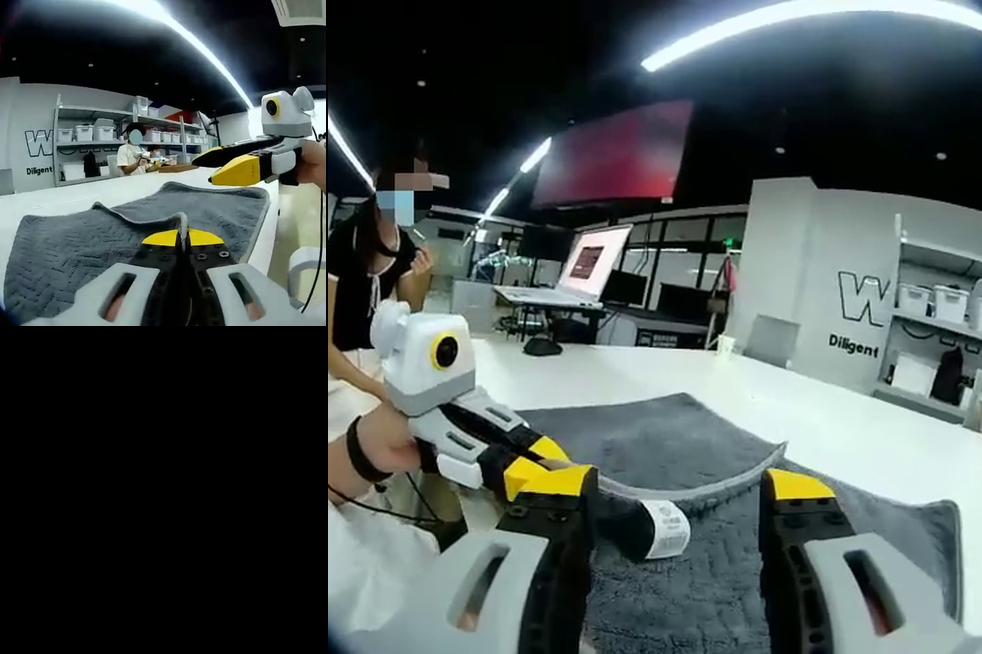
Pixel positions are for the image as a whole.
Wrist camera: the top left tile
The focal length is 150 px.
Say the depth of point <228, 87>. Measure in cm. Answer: 352.9
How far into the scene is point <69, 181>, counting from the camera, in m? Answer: 1.860
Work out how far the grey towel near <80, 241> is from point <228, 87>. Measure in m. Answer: 4.514
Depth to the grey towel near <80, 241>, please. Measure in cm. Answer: 17.0
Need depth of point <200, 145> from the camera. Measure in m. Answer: 4.475
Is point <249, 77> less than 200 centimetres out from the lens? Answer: no
